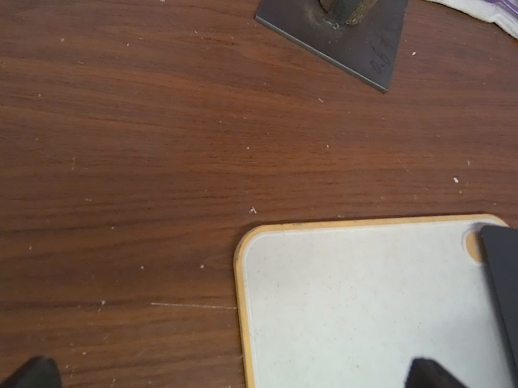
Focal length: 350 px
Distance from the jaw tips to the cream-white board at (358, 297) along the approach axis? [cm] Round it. 12 centimeters
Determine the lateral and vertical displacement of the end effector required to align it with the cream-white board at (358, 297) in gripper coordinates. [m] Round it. 0.09 meters right and 0.11 meters down
